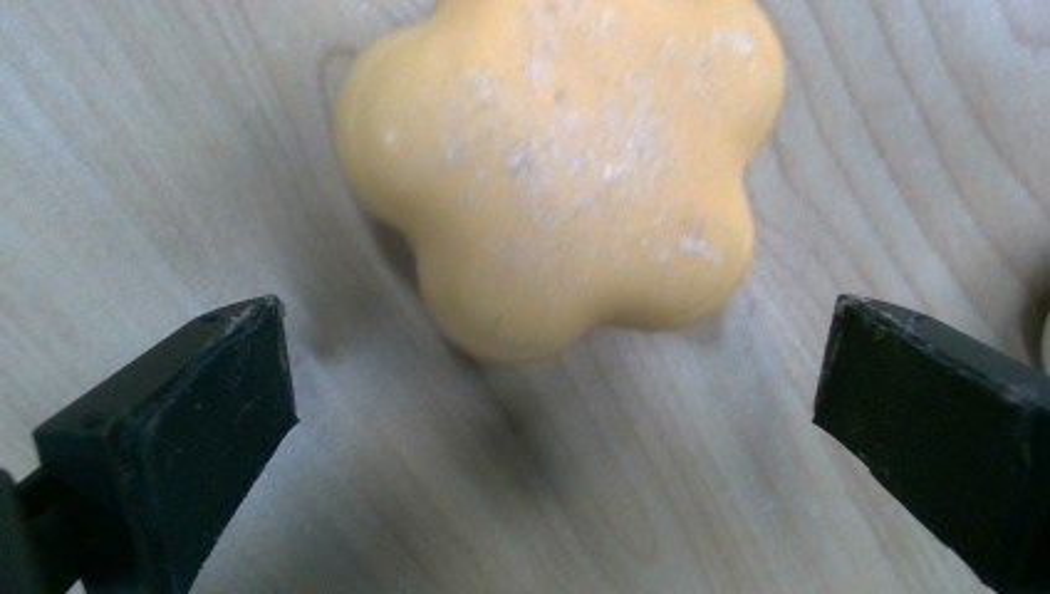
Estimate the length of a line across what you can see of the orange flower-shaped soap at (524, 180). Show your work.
Real size: about 5.6 cm
Edge pixels: (350, 180), (741, 180)
Size in the image = 741 - 350 = 391 px
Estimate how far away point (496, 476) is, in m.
0.115
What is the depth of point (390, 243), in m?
0.103
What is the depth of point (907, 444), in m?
0.072
